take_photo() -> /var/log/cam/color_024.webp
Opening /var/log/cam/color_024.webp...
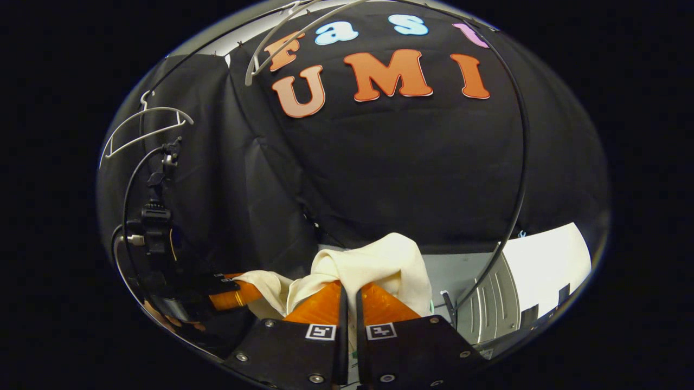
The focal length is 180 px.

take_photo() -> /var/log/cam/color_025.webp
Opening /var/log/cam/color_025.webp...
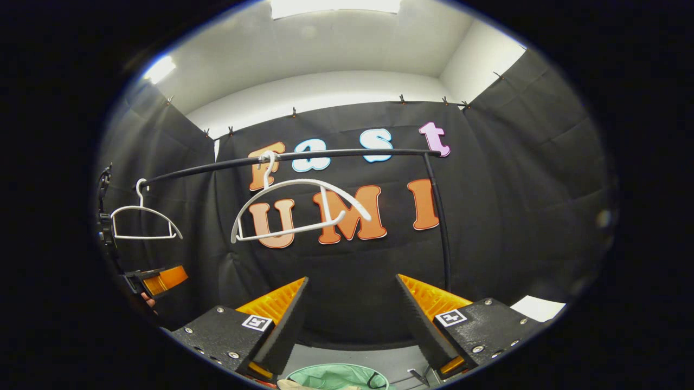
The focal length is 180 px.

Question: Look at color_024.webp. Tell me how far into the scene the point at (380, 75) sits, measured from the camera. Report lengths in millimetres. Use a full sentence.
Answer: The z-distance from the camera to the point at (380, 75) is 580 millimetres.

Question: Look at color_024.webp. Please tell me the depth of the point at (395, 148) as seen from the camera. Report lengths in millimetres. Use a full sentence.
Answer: The z-distance from the camera to the point at (395, 148) is 730 millimetres.

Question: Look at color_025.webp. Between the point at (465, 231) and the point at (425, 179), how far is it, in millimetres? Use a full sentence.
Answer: Between the point at (425, 179) and the point at (465, 231), the distance is 517 millimetres.

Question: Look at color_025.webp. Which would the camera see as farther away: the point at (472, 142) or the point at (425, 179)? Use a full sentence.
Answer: Measured from the camera, the farther of the point at (472, 142) and the point at (425, 179) is the point at (472, 142).

